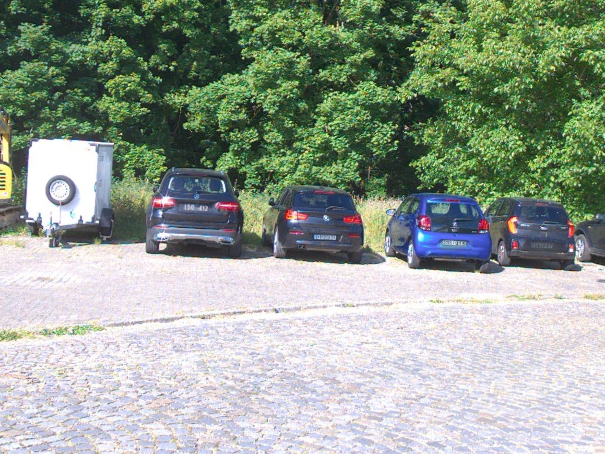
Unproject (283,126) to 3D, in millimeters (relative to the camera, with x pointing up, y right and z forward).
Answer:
(3385, -664, 29588)

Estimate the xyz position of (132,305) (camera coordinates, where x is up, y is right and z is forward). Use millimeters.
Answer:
(-894, -2030, 10054)

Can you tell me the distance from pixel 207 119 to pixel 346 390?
25.2 m

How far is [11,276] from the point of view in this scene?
12.3 metres

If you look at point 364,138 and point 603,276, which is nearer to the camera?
point 603,276

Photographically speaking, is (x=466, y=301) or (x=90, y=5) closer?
(x=466, y=301)

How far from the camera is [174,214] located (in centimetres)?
1556

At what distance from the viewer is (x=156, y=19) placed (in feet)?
99.4

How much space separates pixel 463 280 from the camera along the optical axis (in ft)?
49.5

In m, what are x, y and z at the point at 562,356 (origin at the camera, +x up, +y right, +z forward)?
(-1.21, 2.56, 8.40)

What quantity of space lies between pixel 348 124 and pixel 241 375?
2239 cm

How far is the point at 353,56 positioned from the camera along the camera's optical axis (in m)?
28.8

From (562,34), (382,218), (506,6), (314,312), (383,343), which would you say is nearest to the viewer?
(383,343)

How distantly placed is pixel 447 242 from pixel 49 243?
7785mm

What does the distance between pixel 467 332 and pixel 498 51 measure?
17.7 m

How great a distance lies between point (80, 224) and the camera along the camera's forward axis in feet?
56.2

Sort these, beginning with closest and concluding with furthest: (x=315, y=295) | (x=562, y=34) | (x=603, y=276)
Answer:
(x=315, y=295) < (x=603, y=276) < (x=562, y=34)

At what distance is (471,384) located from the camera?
6854mm

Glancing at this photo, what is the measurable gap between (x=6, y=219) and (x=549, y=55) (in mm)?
15149

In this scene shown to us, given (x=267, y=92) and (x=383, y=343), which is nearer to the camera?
(x=383, y=343)

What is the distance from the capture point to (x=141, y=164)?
1124 inches

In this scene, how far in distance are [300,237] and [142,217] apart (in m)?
6.25

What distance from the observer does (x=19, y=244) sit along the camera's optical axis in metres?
15.9
